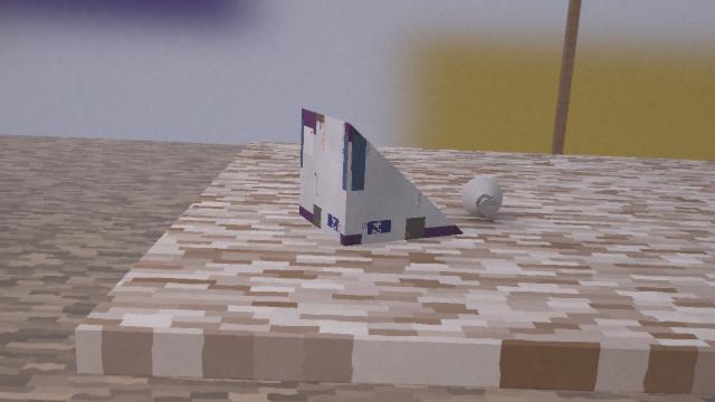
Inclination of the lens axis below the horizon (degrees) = 14
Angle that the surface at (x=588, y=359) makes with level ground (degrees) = 90
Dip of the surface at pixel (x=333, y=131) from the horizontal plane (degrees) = 90
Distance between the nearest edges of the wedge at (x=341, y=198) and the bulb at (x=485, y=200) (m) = 0.028
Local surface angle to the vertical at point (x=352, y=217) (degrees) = 0
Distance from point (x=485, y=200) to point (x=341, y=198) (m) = 0.141
